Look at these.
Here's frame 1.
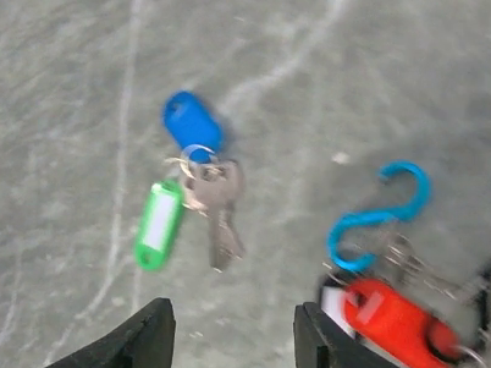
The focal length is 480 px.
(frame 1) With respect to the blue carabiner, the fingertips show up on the left side of the frame.
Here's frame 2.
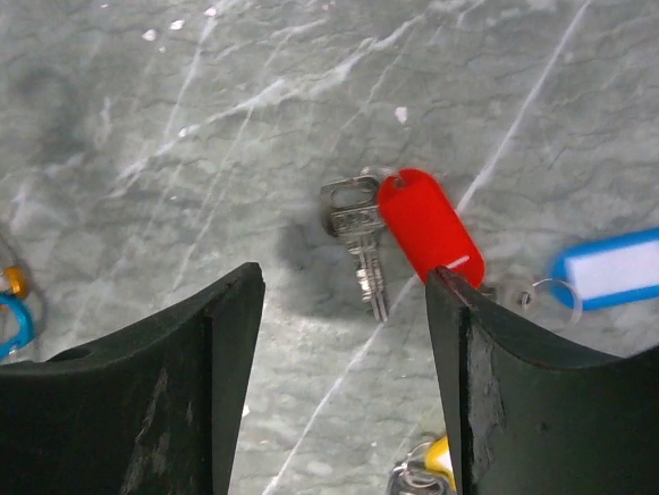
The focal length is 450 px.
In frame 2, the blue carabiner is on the left.
